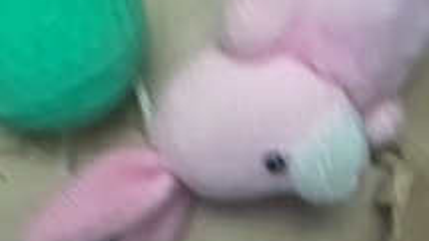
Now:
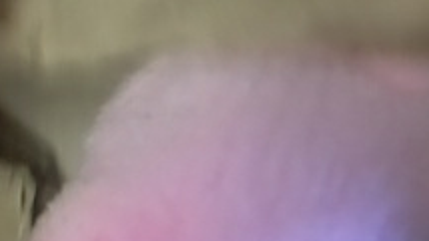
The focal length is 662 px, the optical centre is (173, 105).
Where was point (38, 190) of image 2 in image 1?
out of view
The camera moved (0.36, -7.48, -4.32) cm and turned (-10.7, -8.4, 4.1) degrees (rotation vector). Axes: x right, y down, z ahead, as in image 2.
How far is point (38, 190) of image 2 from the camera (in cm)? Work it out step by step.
In image 1: out of view, so can't triangulate
Depth by eye: about 18.3 cm
